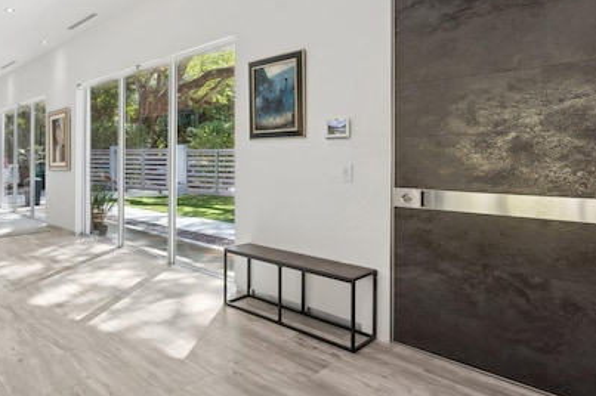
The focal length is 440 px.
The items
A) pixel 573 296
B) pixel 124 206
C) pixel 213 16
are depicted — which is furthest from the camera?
pixel 124 206

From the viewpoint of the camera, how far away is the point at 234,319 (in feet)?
11.1

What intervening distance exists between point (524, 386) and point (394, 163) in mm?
1356

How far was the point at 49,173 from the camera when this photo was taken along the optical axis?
7.15 metres

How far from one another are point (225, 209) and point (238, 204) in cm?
43

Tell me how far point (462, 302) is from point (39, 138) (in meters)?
7.76

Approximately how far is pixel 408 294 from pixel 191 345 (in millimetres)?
1413

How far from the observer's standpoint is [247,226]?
12.9ft

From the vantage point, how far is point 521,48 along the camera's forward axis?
248cm

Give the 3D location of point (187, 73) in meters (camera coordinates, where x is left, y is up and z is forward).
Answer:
(1.18, 1.33, 4.51)

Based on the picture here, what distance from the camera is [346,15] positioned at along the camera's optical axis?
309 centimetres

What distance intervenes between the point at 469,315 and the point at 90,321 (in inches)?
98.7

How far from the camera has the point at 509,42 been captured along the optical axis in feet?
8.23

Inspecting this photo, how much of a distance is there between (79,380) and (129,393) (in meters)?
0.33

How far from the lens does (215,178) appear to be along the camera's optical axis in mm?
4379

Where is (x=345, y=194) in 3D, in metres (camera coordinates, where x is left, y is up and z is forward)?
(-0.31, 0.03, 3.21)

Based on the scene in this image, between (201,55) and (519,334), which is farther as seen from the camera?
(201,55)

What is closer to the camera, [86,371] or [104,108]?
[86,371]

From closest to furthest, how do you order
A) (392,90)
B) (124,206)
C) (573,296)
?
(573,296) < (392,90) < (124,206)

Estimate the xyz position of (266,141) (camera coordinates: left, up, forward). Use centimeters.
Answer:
(27, 48, 368)

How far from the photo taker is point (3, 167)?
9.33m

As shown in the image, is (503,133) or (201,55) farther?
(201,55)

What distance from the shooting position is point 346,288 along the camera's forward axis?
3276mm
